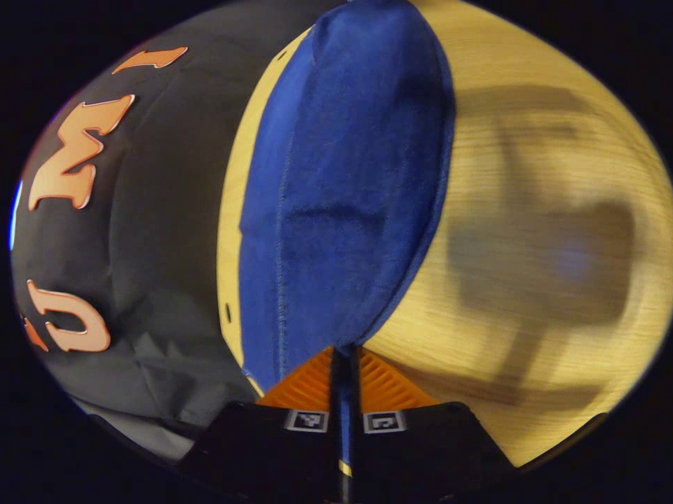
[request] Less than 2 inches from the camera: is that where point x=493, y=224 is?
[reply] No.
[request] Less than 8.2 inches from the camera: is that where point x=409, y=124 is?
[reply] Yes.
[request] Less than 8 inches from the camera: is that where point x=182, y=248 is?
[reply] No.
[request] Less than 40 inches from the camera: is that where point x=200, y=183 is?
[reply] Yes.
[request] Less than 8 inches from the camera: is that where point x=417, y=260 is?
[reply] Yes.
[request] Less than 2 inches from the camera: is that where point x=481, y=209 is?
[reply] No.
